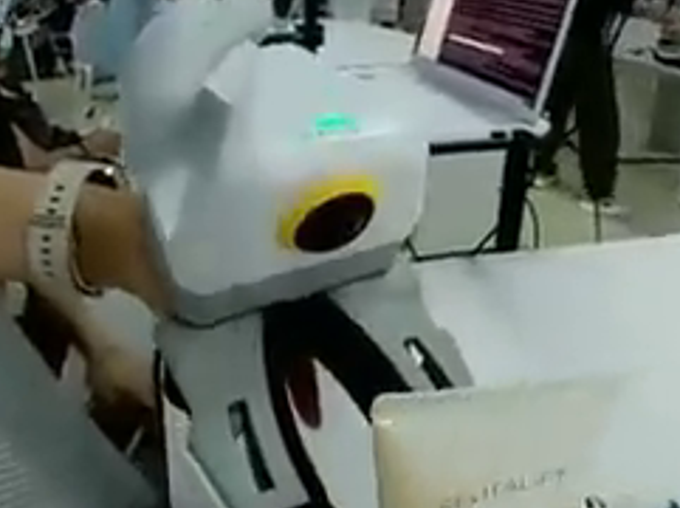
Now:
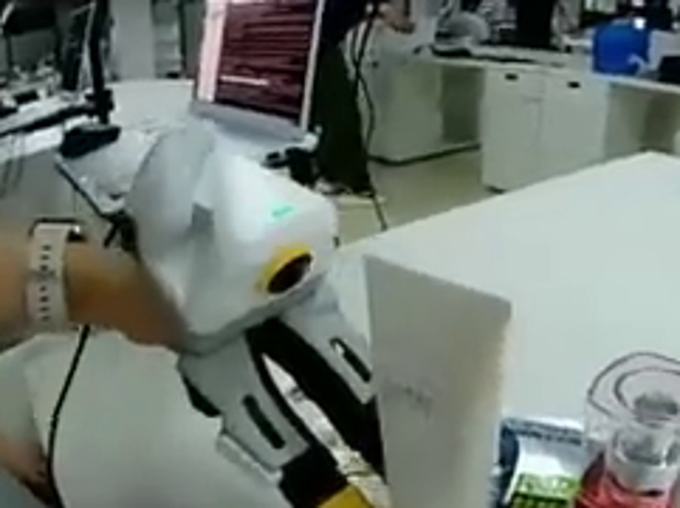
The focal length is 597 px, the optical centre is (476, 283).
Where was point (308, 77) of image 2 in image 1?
[553, 56]
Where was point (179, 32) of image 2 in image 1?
out of view
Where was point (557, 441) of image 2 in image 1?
out of view
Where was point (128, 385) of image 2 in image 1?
hidden
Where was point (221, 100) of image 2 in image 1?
[446, 60]
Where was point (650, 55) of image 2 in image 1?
out of view
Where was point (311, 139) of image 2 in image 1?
[544, 125]
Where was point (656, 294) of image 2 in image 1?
out of view
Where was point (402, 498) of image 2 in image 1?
out of view
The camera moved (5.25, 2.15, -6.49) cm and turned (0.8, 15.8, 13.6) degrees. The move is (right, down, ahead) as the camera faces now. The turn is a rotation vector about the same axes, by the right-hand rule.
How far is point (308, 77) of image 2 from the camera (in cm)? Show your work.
Match in image 1: (553, 56)
Lens distortion: too large to triangulate
Depth by eye ≈ 61.4 cm
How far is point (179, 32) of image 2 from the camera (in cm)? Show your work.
Match in image 1: out of view, so can't triangulate
Depth by eye ≈ 461.5 cm
